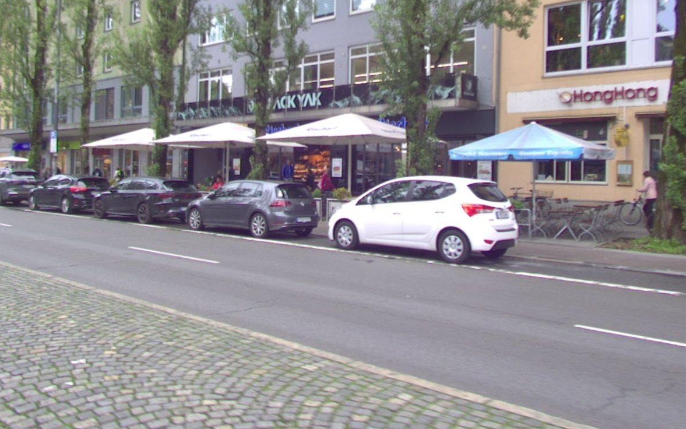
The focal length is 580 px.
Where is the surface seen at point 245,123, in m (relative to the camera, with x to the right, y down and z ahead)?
(-5.16, -4.72, 30.37)

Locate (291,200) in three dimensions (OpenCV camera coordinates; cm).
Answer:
(-127, -34, 1426)

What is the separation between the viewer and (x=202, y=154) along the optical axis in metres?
35.4

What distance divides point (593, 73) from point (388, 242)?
11.8m

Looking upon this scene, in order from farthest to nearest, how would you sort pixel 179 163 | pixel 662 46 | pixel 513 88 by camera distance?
pixel 179 163
pixel 513 88
pixel 662 46

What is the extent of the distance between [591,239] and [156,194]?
1216cm

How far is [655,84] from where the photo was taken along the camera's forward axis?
18249 mm

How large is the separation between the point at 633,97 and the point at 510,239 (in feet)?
35.2

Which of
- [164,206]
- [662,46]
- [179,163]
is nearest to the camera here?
[164,206]

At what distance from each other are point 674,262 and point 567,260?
1.87m

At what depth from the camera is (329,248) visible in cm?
1256

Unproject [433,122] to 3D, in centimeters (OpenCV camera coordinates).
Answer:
(276, -275, 1763)

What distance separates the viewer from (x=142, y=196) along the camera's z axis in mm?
17615

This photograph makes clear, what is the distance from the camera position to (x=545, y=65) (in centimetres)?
2057

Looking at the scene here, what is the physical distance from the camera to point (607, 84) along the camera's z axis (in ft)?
62.8

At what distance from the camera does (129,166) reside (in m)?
41.1

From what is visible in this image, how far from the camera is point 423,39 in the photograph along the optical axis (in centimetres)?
1627

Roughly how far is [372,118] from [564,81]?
6763 millimetres

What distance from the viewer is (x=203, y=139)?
23230 millimetres

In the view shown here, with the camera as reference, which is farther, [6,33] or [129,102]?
[129,102]

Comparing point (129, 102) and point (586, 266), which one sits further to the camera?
point (129, 102)

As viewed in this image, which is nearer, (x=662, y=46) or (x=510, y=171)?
(x=662, y=46)

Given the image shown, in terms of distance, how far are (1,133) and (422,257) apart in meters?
48.2
